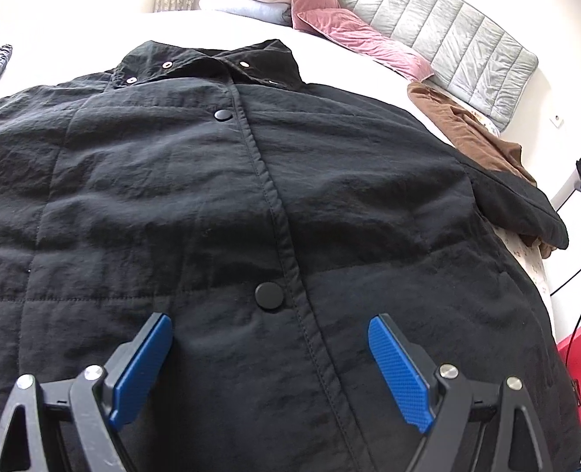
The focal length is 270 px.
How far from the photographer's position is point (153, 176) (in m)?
0.141

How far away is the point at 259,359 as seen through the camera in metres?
0.104

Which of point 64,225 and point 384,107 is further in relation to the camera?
point 384,107

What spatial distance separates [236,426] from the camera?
0.085 m

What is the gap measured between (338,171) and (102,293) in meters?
0.171

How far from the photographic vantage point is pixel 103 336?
3.50 inches

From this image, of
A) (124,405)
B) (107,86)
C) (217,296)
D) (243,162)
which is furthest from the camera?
(107,86)

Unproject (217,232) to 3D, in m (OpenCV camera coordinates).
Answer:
(-0.036, -0.002, 0.131)

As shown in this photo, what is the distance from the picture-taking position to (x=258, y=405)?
0.092 m

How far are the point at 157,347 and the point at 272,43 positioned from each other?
1.302 feet

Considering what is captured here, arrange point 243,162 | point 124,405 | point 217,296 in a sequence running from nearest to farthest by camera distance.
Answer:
point 124,405, point 217,296, point 243,162

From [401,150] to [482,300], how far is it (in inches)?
6.25

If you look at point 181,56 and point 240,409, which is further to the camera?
point 181,56

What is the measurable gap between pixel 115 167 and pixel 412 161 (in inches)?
9.88

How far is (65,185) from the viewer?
11.9cm

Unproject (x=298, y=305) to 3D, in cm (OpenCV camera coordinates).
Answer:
(0.4, 3.3, 12.5)

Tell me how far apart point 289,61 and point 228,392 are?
364 mm

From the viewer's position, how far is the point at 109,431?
4.1cm

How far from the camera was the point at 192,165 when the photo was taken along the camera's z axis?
0.506 ft

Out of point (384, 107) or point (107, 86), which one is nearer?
point (107, 86)

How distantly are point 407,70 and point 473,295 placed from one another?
3.651ft

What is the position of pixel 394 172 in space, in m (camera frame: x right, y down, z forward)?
(0.090, -0.054, 0.214)

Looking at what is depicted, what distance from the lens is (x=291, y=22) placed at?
1019mm
